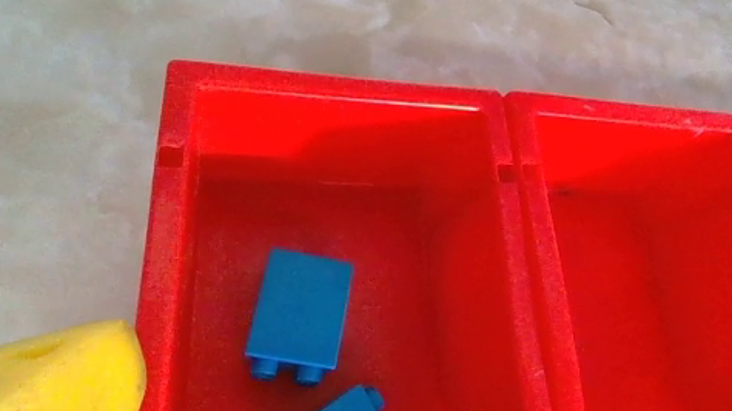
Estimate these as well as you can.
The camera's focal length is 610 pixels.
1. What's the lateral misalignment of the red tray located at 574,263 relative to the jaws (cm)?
Right by 6.5 cm
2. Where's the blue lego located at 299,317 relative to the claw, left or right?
Left
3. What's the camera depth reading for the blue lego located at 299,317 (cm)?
About 21.6 cm
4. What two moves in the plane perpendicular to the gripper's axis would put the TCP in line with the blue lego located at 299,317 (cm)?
Left by 5.1 cm, down by 8.2 cm
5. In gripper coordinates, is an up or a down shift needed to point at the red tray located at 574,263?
Down
